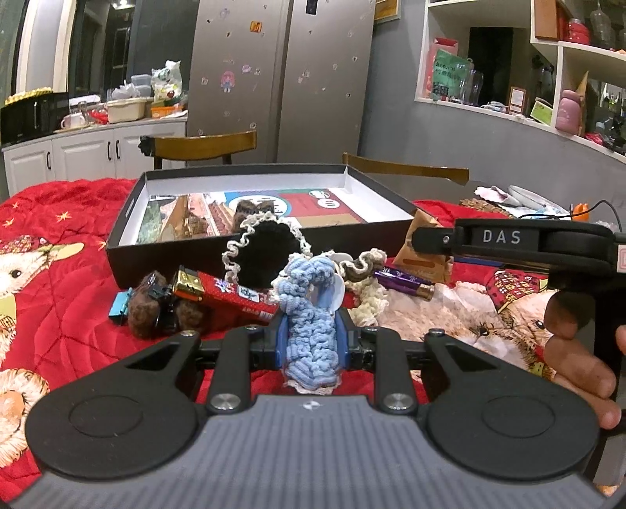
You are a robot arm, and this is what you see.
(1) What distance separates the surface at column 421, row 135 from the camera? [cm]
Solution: 122.8 cm
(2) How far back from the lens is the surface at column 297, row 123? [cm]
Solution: 139.3 cm
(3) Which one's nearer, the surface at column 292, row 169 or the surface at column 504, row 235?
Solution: the surface at column 504, row 235
